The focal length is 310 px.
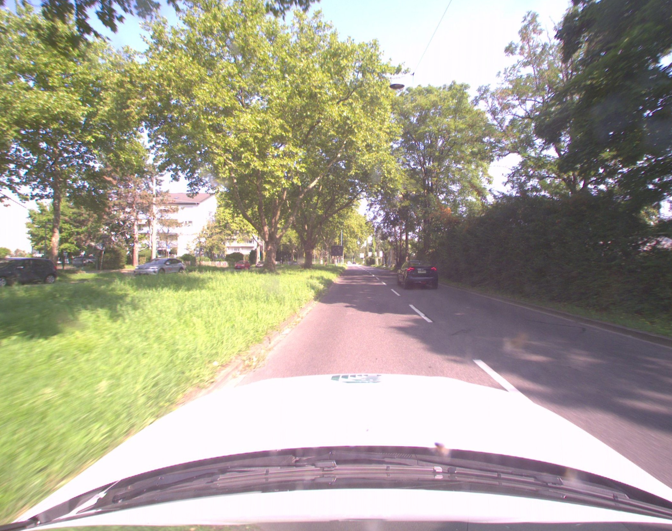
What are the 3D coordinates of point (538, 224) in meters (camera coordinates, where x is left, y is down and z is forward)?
(-6.22, -1.23, 9.13)

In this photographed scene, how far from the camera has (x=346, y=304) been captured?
37.3ft

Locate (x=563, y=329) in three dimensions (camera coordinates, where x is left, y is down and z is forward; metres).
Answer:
(-5.06, 1.41, 6.68)

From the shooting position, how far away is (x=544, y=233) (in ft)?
32.0

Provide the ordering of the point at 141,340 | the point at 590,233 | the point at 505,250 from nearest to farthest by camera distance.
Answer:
the point at 141,340, the point at 590,233, the point at 505,250

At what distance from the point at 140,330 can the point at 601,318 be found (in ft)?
31.2

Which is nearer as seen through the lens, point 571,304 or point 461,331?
point 461,331

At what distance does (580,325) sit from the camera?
23.4ft

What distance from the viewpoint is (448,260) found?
63.1 feet

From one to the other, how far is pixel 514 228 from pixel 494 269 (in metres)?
2.25

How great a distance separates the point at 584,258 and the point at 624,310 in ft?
5.28

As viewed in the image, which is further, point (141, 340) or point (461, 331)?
point (461, 331)

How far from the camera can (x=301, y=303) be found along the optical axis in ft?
32.4

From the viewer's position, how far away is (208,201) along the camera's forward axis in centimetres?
6623

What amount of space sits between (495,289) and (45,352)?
13028 millimetres

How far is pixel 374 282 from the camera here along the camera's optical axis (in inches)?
864

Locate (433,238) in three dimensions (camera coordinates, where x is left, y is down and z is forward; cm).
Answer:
(-814, -218, 2522)

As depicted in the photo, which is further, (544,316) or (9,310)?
(544,316)

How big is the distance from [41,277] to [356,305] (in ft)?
64.7

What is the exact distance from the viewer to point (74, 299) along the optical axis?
309 inches

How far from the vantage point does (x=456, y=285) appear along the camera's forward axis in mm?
16911

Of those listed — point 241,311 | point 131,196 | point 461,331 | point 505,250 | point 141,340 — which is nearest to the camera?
point 141,340

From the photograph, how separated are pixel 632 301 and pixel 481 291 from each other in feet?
22.9
